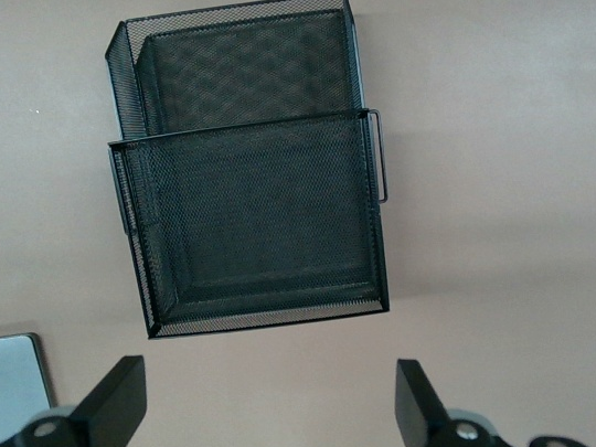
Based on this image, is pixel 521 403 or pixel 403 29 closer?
pixel 403 29

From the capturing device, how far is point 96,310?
1.952 feet

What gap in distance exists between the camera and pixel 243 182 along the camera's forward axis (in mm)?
545

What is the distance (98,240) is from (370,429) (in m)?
0.464

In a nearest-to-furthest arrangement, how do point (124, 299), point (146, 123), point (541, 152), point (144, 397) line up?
point (144, 397) → point (146, 123) → point (541, 152) → point (124, 299)

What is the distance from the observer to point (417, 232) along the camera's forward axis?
1.849ft

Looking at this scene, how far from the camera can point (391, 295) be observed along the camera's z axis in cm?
58.0

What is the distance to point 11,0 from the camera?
524mm

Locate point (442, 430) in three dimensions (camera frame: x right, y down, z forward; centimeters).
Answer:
(3.6, 5.2, 10.8)

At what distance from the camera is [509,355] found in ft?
1.939

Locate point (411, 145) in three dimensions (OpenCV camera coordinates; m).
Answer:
(0.145, -0.101, 0.543)

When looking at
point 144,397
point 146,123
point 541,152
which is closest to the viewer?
point 144,397

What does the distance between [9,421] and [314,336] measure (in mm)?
456

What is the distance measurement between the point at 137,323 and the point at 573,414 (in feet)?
2.065

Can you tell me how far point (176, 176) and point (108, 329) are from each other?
0.242 meters

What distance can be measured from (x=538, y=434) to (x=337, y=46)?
0.607 metres

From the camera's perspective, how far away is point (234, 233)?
21.94 inches

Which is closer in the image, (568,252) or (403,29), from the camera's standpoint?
(403,29)

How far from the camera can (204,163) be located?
544 mm

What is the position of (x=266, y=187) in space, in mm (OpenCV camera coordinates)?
(-40, -47, 545)

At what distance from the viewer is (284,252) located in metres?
0.559

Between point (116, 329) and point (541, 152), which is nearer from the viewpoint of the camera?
point (541, 152)

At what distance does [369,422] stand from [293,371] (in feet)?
0.440
